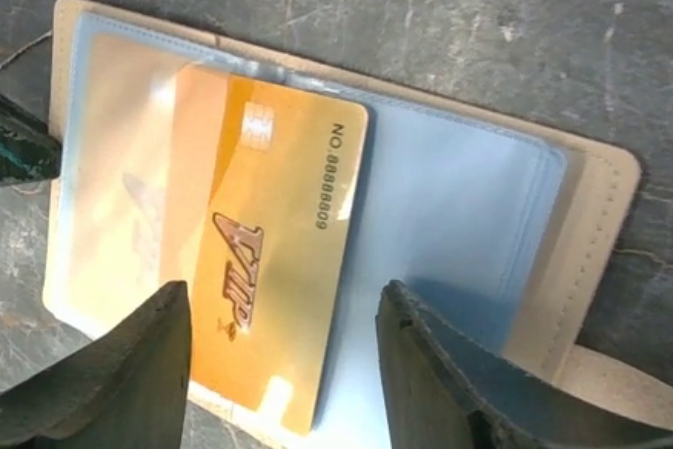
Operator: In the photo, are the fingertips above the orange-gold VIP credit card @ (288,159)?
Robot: no
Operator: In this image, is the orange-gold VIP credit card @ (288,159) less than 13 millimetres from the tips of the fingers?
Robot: no
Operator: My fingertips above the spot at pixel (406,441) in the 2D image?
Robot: yes
